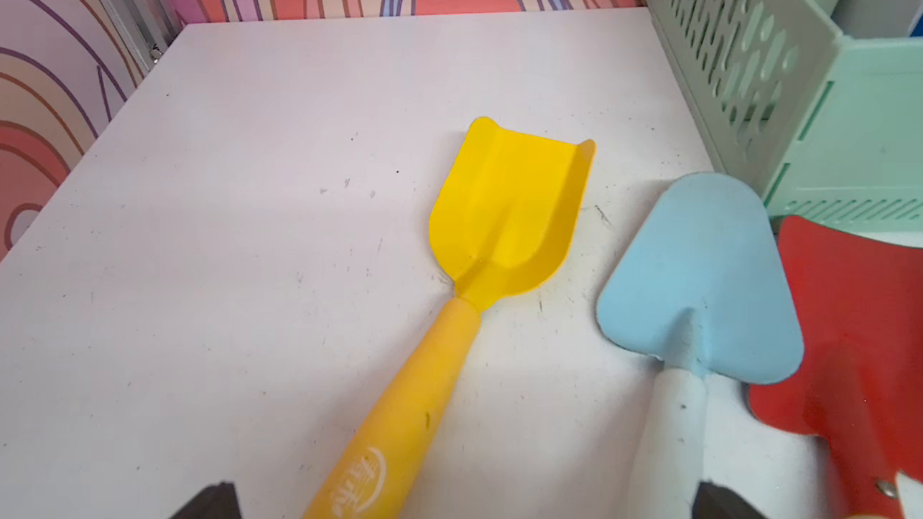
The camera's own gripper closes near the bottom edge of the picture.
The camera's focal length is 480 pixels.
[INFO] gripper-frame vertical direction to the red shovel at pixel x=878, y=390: Down
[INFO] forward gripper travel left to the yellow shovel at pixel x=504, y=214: 0.153 m
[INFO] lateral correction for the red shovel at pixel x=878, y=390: Right
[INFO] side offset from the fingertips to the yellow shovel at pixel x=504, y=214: 0.021 m to the right
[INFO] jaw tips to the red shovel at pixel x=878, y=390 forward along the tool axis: 0.072 m
